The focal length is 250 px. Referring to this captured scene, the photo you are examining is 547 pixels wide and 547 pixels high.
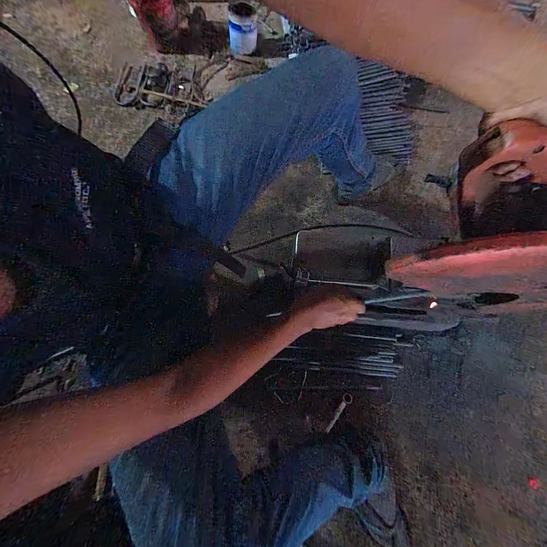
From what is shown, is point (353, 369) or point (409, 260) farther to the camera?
point (353, 369)

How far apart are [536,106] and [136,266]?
1.632ft

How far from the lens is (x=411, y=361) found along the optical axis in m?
0.691

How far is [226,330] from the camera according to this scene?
40.6 centimetres

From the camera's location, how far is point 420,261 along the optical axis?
1.039 ft

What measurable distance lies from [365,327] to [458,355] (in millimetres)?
268

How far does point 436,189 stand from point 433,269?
2.256 ft

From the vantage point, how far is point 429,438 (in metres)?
0.648

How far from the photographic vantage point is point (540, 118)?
0.222m

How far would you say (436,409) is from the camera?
66.9 centimetres

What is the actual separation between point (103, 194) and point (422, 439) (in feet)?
2.929

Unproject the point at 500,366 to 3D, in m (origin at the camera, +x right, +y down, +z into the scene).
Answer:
(0.631, 0.260, 0.686)

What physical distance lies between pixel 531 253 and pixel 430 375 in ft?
1.802

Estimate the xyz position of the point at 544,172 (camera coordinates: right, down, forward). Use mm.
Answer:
(288, -108, 262)

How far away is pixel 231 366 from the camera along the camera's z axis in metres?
0.370

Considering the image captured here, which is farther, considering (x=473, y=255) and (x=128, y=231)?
(x=128, y=231)

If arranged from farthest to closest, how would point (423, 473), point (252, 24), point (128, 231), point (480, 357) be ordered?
point (480, 357) → point (423, 473) → point (128, 231) → point (252, 24)

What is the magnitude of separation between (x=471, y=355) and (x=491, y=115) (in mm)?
691

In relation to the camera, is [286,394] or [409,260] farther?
[286,394]

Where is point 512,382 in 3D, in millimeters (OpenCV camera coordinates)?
(652, 297, 673)

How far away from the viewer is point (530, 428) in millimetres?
630

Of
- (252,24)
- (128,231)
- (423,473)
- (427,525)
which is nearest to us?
(252,24)

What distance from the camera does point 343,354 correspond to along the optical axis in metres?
0.692
